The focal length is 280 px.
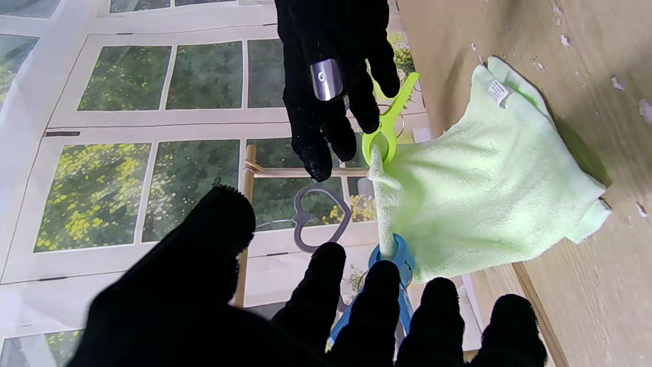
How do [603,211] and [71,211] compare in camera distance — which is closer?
[603,211]

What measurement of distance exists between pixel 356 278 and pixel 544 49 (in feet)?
1.507

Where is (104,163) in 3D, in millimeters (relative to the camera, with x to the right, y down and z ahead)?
(-485, -45, 583)

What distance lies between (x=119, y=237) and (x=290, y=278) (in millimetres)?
338

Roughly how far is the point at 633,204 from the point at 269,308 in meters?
0.513

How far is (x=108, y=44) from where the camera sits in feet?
2.285

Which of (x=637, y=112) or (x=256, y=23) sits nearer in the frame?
(x=637, y=112)

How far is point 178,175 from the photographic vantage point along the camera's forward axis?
58.7 centimetres

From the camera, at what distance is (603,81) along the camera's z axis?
0.220 meters

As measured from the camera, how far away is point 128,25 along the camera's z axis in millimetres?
723

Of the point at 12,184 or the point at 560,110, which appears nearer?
the point at 560,110

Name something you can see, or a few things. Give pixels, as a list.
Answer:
- towel (479,188)

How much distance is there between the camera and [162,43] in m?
0.711

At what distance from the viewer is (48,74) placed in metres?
0.651

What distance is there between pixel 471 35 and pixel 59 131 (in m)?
0.822

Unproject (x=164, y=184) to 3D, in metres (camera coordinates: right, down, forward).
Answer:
(-0.353, -0.001, 0.578)

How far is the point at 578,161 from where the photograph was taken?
25.0 centimetres

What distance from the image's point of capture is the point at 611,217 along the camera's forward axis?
0.227 metres
